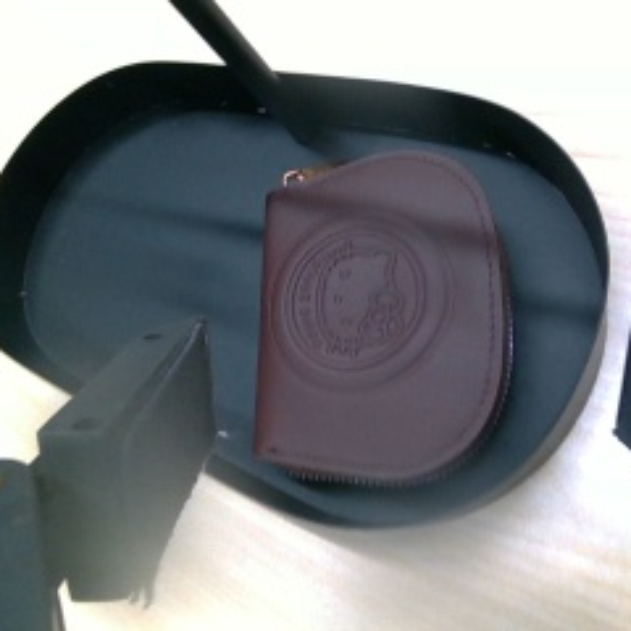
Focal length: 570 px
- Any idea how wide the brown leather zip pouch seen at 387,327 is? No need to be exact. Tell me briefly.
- It measures about 0.08m.
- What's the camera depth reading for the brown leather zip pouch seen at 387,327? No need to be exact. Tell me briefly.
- 0.18m from the camera.
